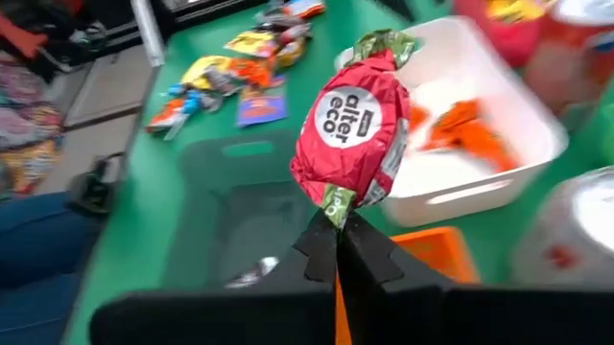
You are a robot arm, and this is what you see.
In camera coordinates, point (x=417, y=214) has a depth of 26.2 cm.
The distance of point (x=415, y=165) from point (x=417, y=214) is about 8.2 cm.
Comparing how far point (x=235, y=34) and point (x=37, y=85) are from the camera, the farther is point (x=37, y=85).
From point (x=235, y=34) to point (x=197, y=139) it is 25.6 cm.
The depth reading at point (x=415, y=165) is 32.9 cm.
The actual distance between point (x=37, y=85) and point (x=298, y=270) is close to 273.1 cm.
